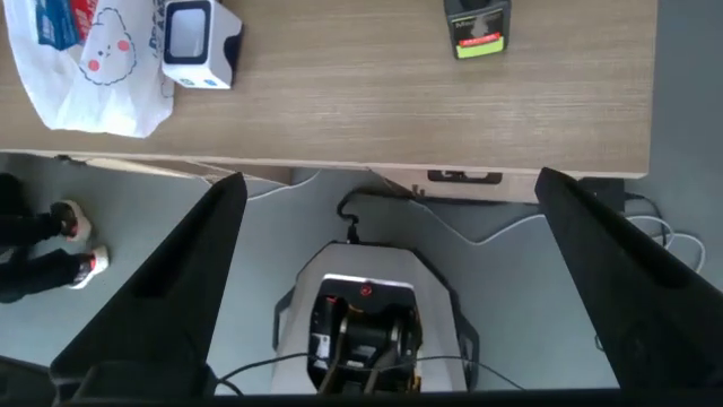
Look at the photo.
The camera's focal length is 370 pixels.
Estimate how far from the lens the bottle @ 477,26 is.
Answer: About 15.1 inches.
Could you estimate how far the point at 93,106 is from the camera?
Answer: About 19.7 inches.
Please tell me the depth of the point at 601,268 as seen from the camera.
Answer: About 3.7 inches.
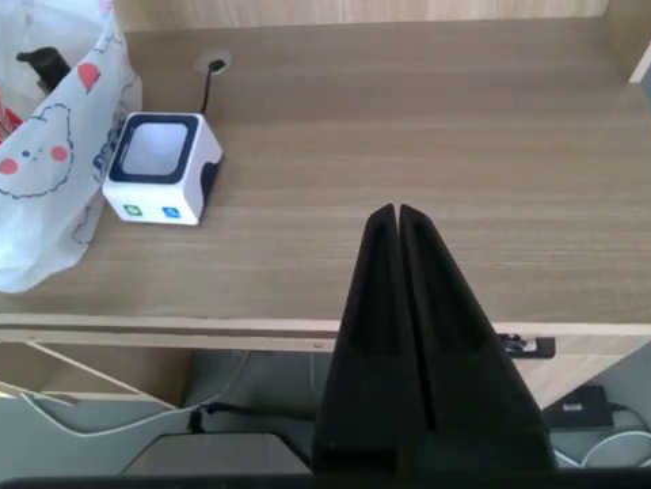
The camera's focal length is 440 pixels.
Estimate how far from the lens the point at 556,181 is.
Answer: About 19.2 inches.
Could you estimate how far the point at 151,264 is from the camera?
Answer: About 19.1 inches.
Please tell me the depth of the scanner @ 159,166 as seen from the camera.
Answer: About 19.0 inches.
